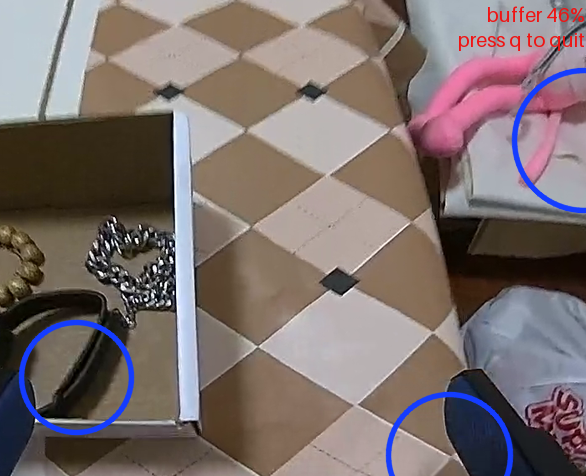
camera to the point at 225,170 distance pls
Roughly 26.9 centimetres
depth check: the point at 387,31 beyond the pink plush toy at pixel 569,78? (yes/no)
No
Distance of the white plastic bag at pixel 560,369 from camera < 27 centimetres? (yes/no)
No
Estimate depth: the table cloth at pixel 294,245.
Roughly 25.5 centimetres
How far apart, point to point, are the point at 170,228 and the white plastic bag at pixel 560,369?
Roughly 52.4 centimetres
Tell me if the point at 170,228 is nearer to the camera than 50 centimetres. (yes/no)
Yes
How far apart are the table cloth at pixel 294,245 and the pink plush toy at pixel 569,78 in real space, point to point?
Roughly 58.5 centimetres
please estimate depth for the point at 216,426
Roughly 21.2 centimetres
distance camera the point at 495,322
Roughly 65.1 centimetres
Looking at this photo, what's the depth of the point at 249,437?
Roughly 21.2 centimetres
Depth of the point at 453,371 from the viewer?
Roughly 23.4 centimetres
